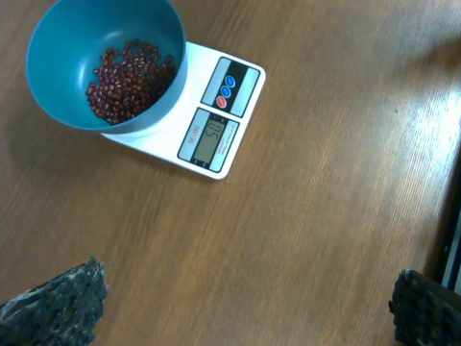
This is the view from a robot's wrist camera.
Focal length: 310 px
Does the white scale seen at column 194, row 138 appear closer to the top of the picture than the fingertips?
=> Yes.
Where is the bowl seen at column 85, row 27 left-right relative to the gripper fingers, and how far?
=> Should be 7.7 in left.
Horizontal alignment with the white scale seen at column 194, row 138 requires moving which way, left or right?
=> From what I can see, left.
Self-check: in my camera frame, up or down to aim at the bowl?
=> Shift up.
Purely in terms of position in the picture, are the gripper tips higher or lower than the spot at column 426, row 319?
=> In the picture, the gripper tips appear higher than the spot at column 426, row 319.
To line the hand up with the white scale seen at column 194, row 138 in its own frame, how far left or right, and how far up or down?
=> Shift 2.8 in left and 2.2 in down.
